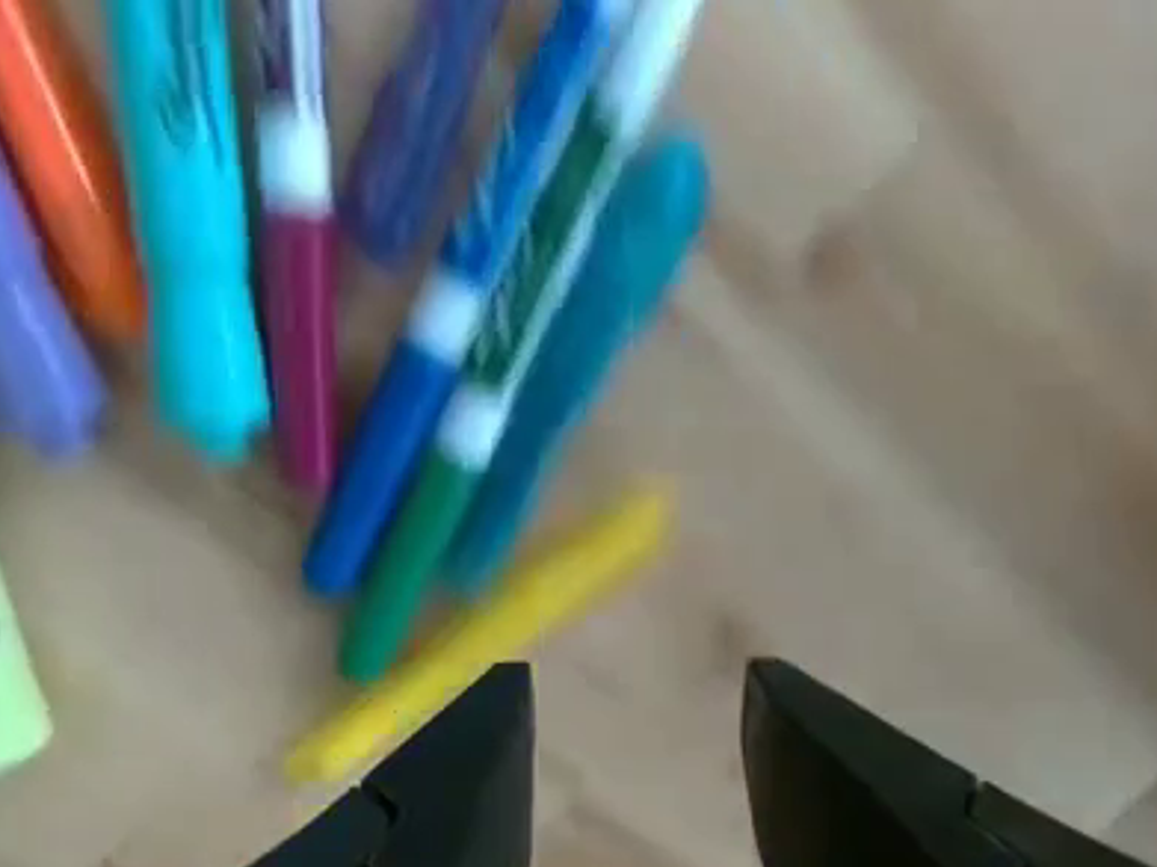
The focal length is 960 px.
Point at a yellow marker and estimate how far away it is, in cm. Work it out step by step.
Position in the image: (477, 640)
Edges: (289, 774), (669, 508)
Apparent size = √((669 − 289)² + (774 − 508)²) = 464 px
True size ≈ 9.0 cm
Distance = focal length × true size ÷ apparent size = 960 × 9.0 ÷ 464 = 18.6 cm
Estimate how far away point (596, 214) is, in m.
0.158
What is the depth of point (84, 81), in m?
0.152
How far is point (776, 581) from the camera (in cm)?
19.5
